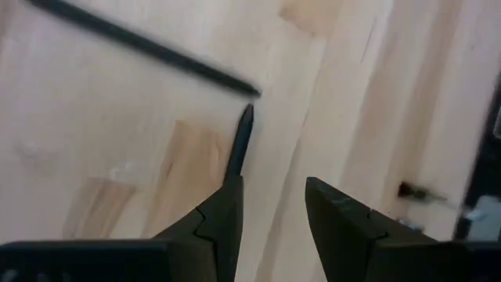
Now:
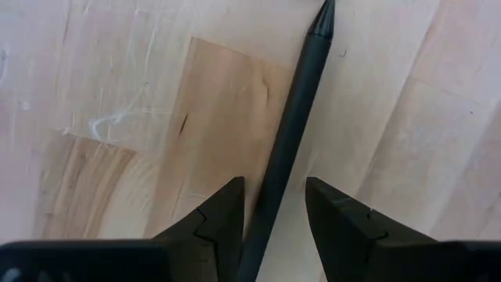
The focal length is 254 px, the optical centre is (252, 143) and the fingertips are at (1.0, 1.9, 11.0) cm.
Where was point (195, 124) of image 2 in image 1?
[176, 170]
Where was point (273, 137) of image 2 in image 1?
[222, 180]
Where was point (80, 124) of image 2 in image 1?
[104, 171]
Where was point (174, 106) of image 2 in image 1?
[163, 160]
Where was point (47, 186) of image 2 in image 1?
[74, 213]
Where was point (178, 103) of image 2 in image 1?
[166, 157]
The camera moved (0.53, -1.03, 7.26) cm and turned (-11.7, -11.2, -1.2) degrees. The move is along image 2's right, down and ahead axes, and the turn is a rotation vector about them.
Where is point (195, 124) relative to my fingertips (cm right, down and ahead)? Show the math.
Same point in image 1: (176, 170)
Lens distortion: small
Without the rotation = (176, 170) rotated by (11.7, 11.2, 1.2) degrees = (228, 117)
Shift in x = 228 - 195 = 33 px
Pixels from centre = 228 - 252 = -24 px
Depth = (focal length * move right - pixels from centre * move ahead) / shift = (254 * 0.53 - (-24) * 7.26) / 33 = (134.62 - (-174.24)) / 33 = 308.86 / 33 = 9.4 cm
Right of the camera = (x - centre x) * depth / focal length = (195 - 252) * 9.4 / 254 = -2.1 cm
Down from the camera = (y - centre y) * depth / focal length = (124 - 143) * 9.4 / 254 = -0.7 cm
Offset = (right, down, depth) - fingertips = (-2.1, -0.7, 9.4) - (1.0, 1.9, 11.0) = (-3.1, -2.6, -1.6) cm
Between the fingers? no
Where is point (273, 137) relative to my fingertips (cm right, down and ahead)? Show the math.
Same point in image 1: (222, 180)
Lens distortion: small
Without the rotation = (222, 180) rotated by (11.7, 11.2, 1.2) degrees = (272, 128)
Shift in y = 128 - 137 = -9 px, too small to triangulate
Estimated depth ~ 10.1 cm
Right of the camera = (x - centre x) * depth / focal length = (273 - 252) * 10.1 / 254 = 0.8 cm
Down from the camera = (y - centre y) * depth / focal length = (137 - 143) * 10.1 / 254 = -0.2 cm
Offset = (right, down, depth) - fingertips = (0.8, -0.2, 10.1) - (1.0, 1.9, 11.0) = (-0.2, -2.1, -0.9) cm
Between the fingers? no
